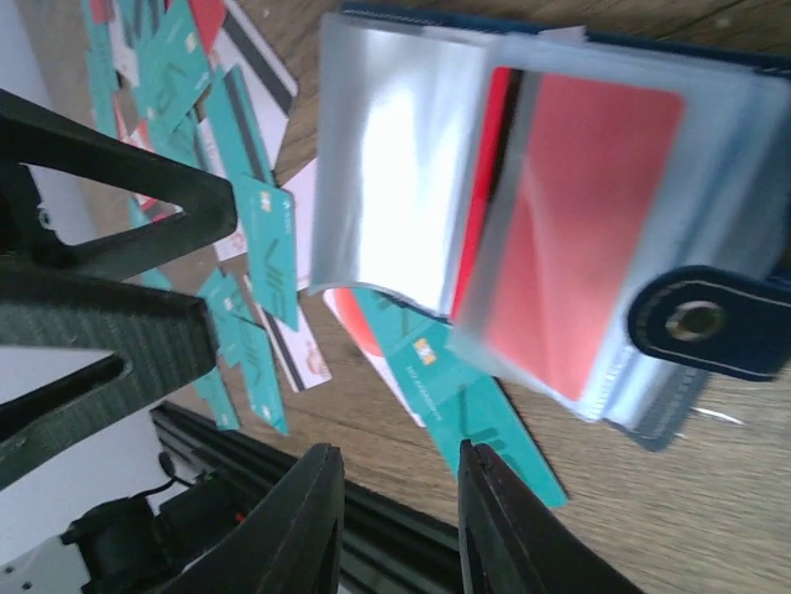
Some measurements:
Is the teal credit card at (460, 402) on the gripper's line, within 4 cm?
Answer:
no
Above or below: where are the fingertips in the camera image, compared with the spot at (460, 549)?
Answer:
above
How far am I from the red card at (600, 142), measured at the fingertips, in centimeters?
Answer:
9.0
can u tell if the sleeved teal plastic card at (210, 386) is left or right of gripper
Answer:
left
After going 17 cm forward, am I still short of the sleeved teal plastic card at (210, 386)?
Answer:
yes
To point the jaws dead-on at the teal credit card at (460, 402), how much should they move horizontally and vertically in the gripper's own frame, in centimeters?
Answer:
2.5 to the right and 5.4 down
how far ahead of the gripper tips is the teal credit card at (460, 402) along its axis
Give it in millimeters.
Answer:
92
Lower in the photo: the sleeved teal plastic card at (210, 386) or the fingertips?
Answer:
the fingertips
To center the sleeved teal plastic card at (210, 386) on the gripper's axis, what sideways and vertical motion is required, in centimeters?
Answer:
17.6 to the left and 19.4 down
